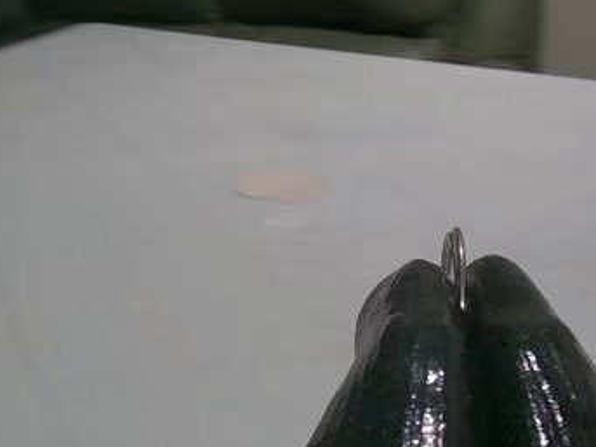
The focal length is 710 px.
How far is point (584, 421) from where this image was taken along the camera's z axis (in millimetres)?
61

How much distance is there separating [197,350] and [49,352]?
54mm

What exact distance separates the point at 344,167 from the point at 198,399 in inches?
9.37

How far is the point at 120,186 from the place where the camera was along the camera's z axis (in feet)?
1.40

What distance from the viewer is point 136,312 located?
30.1 cm

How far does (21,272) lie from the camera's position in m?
0.33

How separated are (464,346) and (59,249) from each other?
31.1 cm

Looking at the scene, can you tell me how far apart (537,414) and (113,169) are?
41.6 cm

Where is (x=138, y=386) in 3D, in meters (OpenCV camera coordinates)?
(-0.055, 0.057, 0.254)

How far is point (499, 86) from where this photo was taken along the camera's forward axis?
0.82m

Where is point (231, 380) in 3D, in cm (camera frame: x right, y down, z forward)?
(-2.3, 5.6, 25.7)

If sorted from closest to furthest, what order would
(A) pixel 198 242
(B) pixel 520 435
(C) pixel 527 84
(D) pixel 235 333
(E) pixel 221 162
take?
(B) pixel 520 435 → (D) pixel 235 333 → (A) pixel 198 242 → (E) pixel 221 162 → (C) pixel 527 84

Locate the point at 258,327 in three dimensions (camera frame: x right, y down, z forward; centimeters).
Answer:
(-1.5, 4.2, 28.8)

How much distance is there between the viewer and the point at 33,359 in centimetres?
27.2

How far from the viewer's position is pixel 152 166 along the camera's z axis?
1.498ft

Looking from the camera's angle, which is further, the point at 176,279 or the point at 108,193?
the point at 108,193

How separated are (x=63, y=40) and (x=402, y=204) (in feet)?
2.25

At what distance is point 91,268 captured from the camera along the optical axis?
0.34 meters

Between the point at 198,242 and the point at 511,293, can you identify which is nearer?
the point at 511,293

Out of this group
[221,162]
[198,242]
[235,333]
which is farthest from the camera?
[221,162]

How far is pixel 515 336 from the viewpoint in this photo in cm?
7.0

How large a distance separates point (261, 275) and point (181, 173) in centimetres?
14.2
